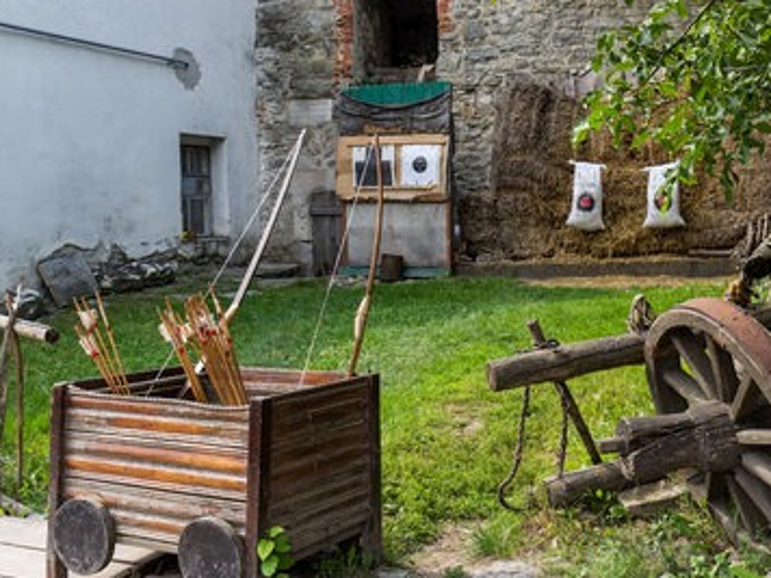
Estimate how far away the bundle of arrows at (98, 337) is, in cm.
333.0
